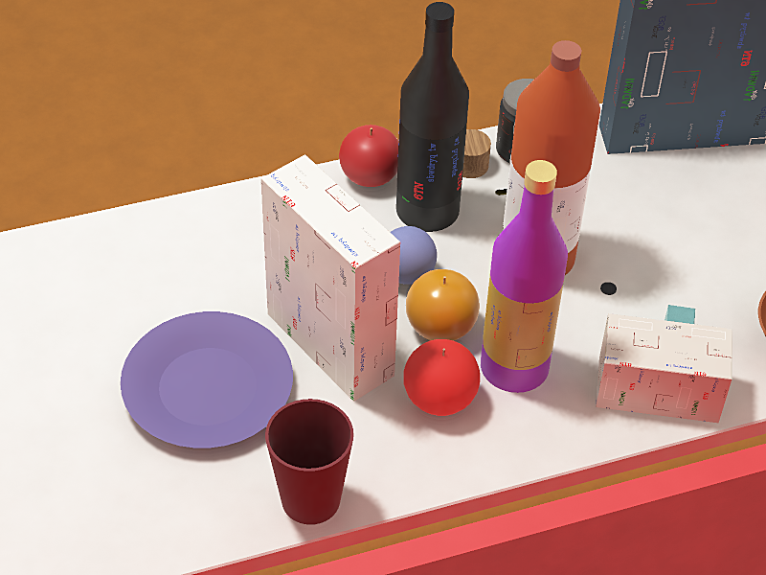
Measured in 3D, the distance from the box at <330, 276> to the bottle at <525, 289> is 20cm.
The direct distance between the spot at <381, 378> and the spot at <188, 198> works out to 36cm.
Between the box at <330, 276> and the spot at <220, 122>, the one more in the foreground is the box at <330, 276>.
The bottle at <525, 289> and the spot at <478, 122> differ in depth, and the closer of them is the bottle at <525, 289>.
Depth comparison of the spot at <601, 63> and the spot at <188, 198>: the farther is the spot at <601, 63>.
